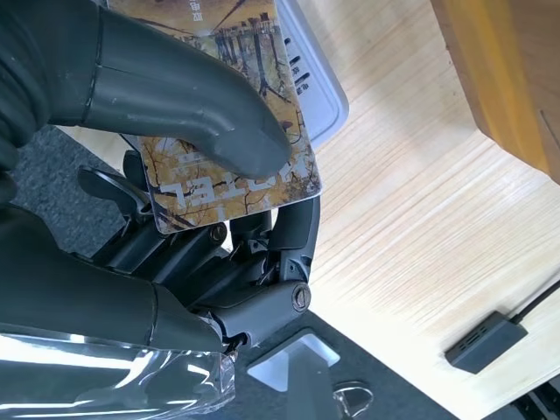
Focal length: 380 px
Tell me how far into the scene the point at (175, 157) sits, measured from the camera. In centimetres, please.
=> About 12.0 centimetres.
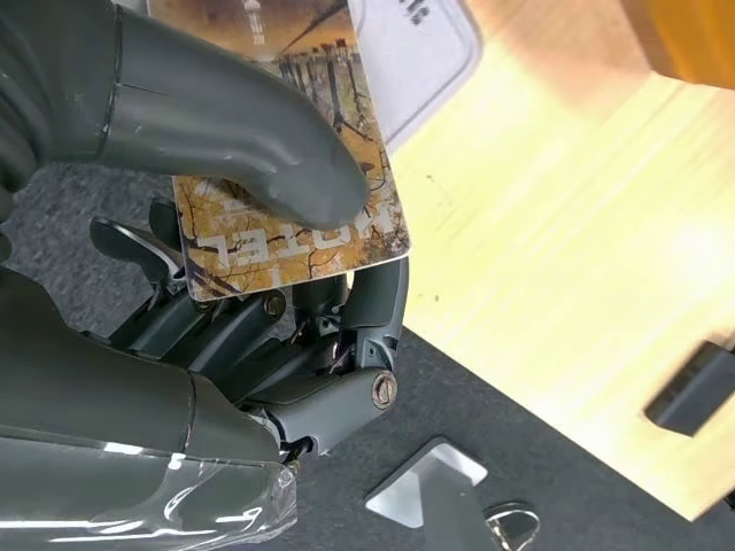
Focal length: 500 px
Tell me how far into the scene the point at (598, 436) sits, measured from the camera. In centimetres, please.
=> About 35.9 centimetres.
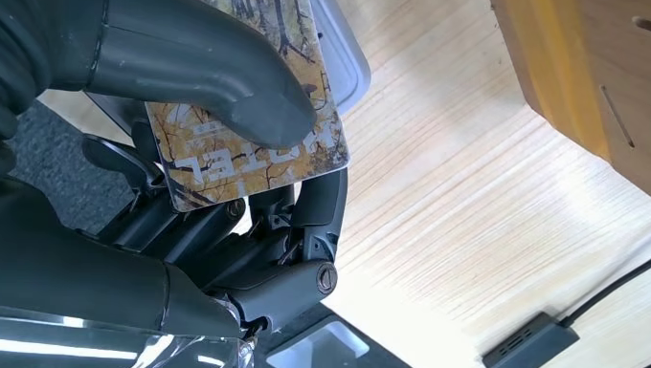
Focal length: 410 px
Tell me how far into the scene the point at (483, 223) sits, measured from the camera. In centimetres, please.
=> About 26.6 centimetres.
